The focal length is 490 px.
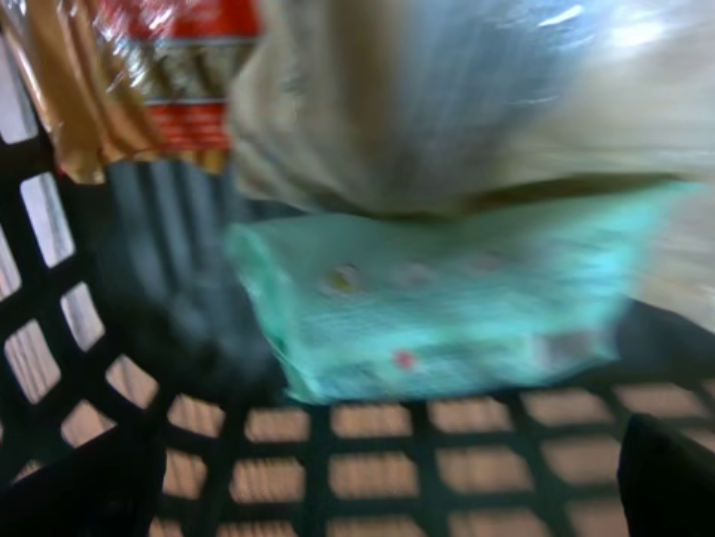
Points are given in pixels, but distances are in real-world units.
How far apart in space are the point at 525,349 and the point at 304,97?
110 mm

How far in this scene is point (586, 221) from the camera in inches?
5.43

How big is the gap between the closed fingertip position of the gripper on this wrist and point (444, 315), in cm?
6.3

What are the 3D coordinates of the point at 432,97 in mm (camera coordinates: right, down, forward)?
(19, -44, 123)

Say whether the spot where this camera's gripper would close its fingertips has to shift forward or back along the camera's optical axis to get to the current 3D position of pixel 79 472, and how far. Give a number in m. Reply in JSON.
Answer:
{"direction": "back", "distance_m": 0.022}

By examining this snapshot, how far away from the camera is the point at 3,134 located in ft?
0.433

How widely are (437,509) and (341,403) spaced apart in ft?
0.167

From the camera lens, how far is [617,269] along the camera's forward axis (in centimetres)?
15.3

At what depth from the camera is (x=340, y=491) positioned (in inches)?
6.04

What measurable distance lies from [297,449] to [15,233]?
0.106 m

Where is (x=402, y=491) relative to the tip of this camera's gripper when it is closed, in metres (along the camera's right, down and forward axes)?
(0.010, 0.037, 0.057)

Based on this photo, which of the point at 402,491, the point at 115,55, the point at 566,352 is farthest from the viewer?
the point at 566,352

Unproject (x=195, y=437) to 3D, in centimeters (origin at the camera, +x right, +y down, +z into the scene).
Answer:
(-5.6, 5.9, 17.0)

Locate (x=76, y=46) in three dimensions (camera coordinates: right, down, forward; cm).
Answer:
(-7.3, -5.8, 13.0)

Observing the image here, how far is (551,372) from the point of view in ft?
0.579

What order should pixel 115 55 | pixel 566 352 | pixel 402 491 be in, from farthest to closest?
pixel 566 352 → pixel 402 491 → pixel 115 55

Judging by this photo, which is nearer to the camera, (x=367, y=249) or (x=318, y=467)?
(x=367, y=249)

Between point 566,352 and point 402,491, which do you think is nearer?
point 402,491

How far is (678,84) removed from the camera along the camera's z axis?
122mm

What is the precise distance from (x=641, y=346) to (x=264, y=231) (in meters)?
0.149

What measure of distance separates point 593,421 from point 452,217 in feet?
0.309

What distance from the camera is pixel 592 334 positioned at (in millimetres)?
171

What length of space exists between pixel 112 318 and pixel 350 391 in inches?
3.41

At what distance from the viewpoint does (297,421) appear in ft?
0.582

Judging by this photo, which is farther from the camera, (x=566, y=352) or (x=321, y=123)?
(x=566, y=352)

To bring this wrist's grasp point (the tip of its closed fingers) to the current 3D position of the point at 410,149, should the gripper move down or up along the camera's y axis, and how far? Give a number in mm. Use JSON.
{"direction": "up", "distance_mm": 66}

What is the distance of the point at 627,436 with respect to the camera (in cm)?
9.2
